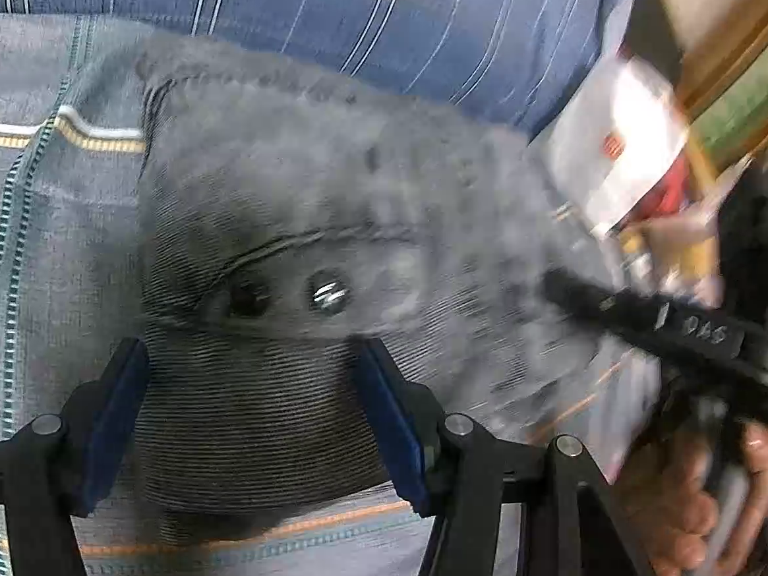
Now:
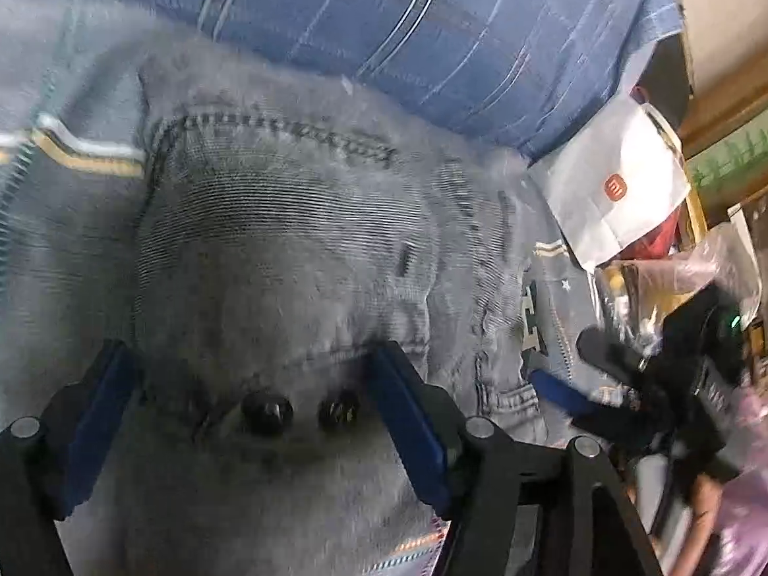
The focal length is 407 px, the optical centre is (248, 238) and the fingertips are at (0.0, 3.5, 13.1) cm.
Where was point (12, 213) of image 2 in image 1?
[36, 181]
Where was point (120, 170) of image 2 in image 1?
[128, 147]
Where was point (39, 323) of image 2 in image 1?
[59, 269]
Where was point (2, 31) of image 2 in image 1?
[19, 47]
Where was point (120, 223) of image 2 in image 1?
[129, 188]
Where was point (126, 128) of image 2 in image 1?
[132, 115]
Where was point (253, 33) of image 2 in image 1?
[242, 37]
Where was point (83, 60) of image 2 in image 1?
[91, 64]
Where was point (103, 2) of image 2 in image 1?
[106, 20]
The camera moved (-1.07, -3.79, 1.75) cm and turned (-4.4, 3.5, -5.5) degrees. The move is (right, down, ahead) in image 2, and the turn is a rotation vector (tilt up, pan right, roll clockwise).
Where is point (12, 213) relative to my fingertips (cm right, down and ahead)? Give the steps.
Same point in image 1: (36, 181)
Lens distortion: too large to triangulate
Depth ≈ 14.3 cm
Right of the camera ≈ -9.5 cm
Down from the camera ≈ -1.0 cm
From the fingertips = (right, down, depth) − fingertips = (-9.5, -1.0, 14.3) − (0.0, 3.5, 13.1) = (-9.5, -4.5, 1.2) cm
Between the fingers? no
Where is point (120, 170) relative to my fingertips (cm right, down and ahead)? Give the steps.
Same point in image 1: (128, 147)
Lens distortion: small
With the camera's turn undone = (128, 147) rotated by (4.4, -3.5, 5.5) degrees = (109, 99)
Parallax in y = 99 − 170 = -71 px
Pixels from centre = 99 − 238 = -139 px
Depth = (focal length × move down − pixels from centre × move ahead) ÷ parallax = (407 × (-3.79) − (-139) × 1.75) ÷ (-71) = (-1542.53 − (-243.25)) ÷ (-71) = -1299.28 ÷ (-71) = 18.3 cm
Right of the camera ≈ -6.0 cm
Down from the camera ≈ -3.2 cm
From the fingertips = (right, down, depth) − fingertips = (-6.0, -3.2, 18.3) − (0.0, 3.5, 13.1) = (-6.0, -6.7, 5.2) cm
Between the fingers? no
